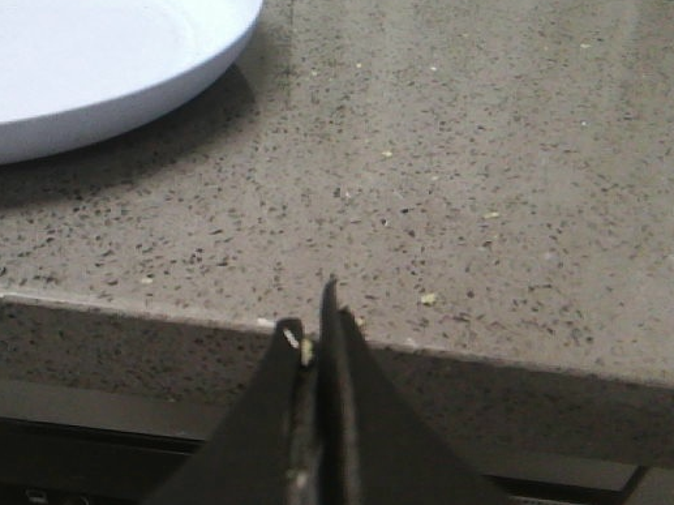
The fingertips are 1.4 in off the work surface.
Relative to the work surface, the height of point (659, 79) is 0.0 in.
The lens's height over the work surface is 5.2 in.
